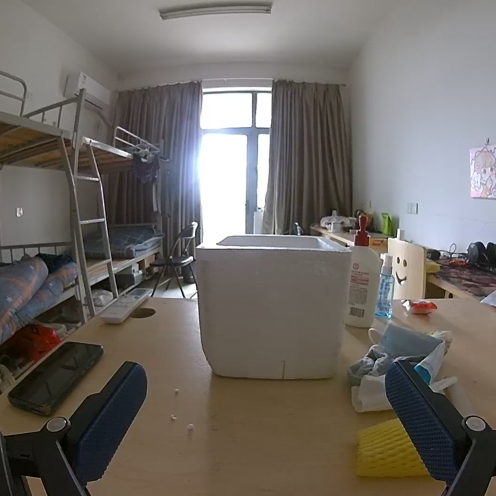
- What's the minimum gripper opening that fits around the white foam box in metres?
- 0.164m.
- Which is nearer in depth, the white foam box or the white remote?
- The white foam box.
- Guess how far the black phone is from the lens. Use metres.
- 0.279m.
